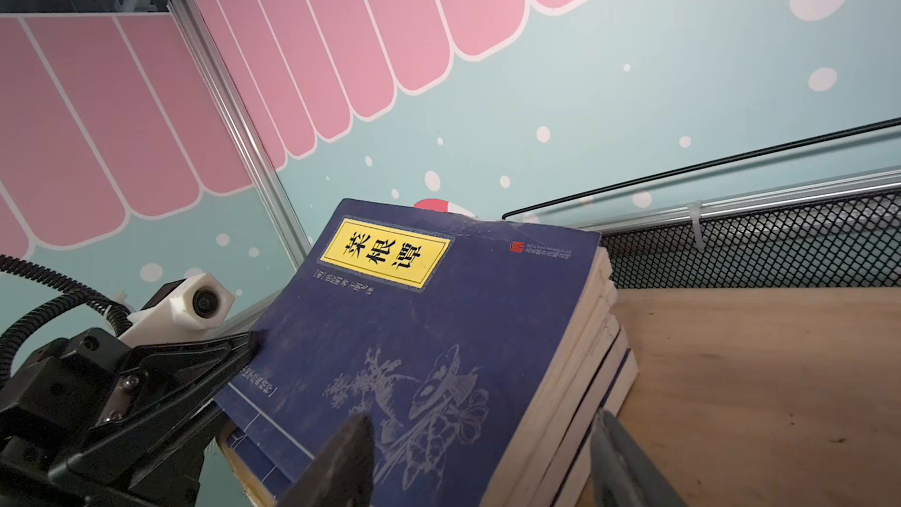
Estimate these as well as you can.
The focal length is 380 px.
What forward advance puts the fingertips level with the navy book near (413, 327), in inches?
2.7in
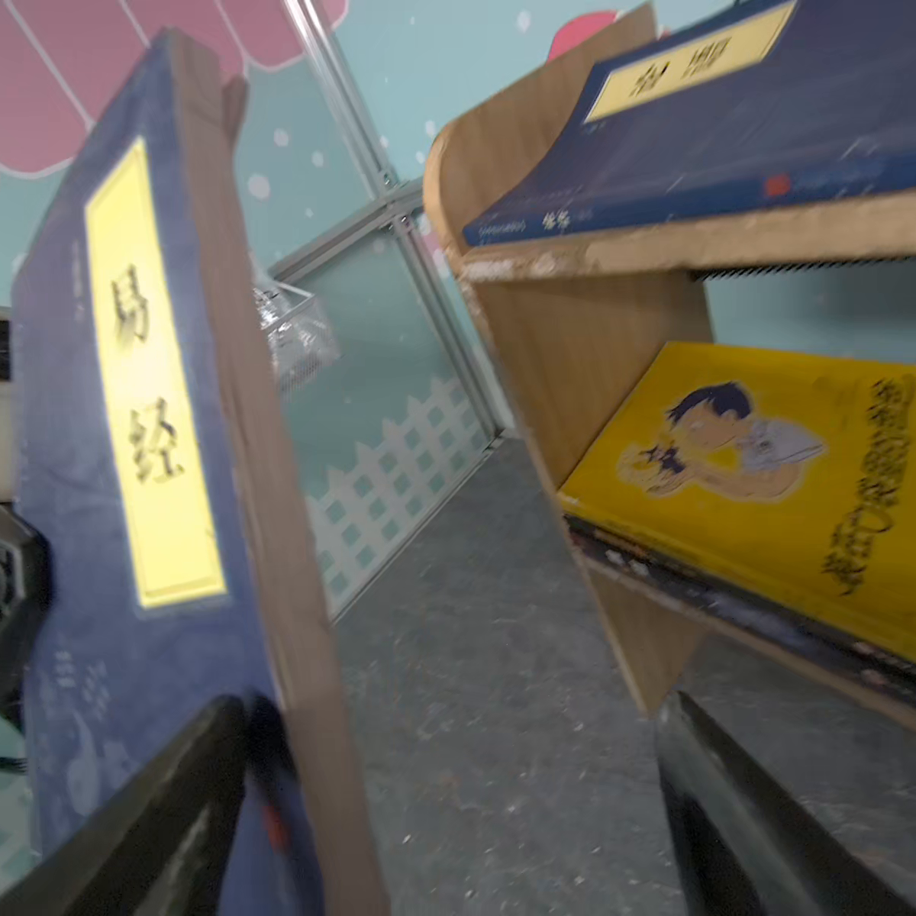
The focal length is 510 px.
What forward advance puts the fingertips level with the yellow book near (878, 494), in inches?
5.4in
